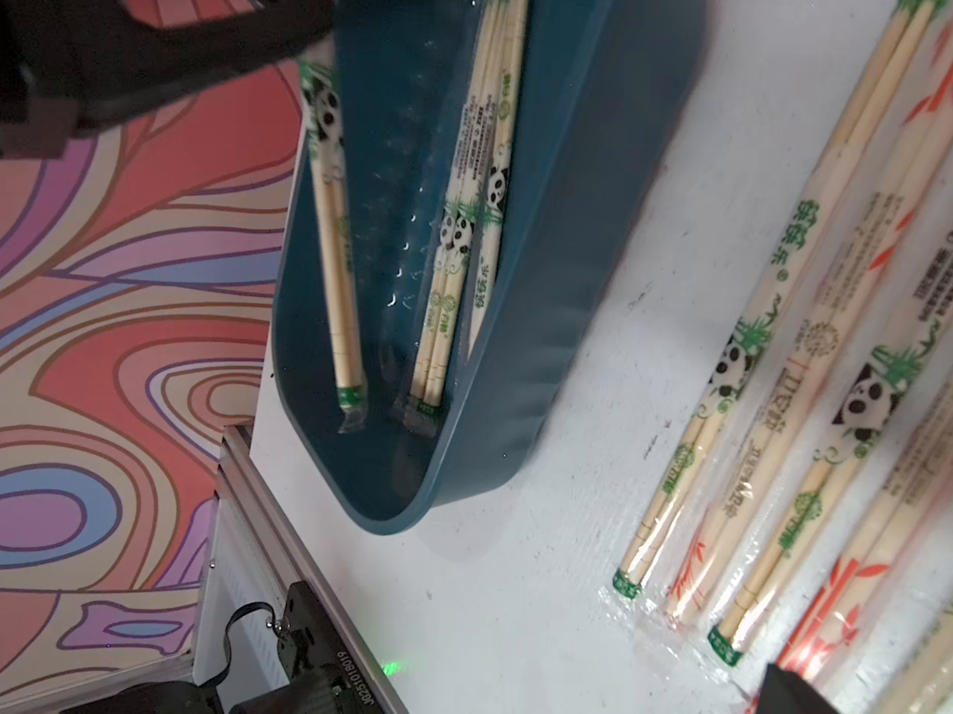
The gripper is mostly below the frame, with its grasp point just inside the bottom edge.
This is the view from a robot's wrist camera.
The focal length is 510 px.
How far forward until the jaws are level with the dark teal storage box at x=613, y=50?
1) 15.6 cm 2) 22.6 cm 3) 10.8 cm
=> 3) 10.8 cm
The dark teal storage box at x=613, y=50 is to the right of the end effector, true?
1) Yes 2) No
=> 1) Yes
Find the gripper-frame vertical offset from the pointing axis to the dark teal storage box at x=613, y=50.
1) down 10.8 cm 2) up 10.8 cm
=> 2) up 10.8 cm
